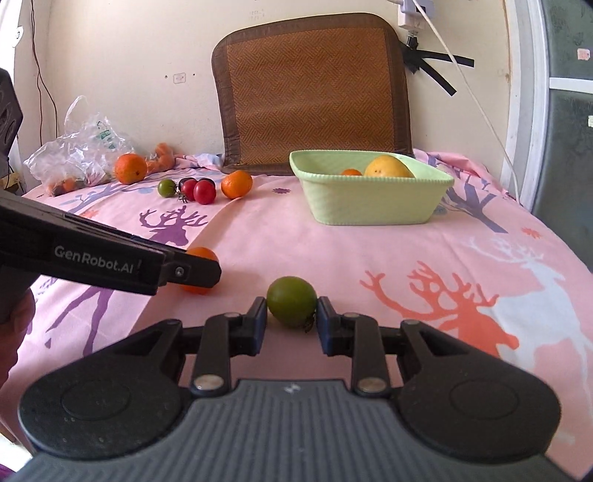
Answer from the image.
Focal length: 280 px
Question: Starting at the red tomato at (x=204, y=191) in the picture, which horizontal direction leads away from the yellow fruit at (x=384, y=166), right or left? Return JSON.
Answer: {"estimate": "left"}

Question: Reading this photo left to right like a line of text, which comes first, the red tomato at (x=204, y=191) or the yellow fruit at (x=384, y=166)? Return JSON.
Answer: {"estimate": "the red tomato"}

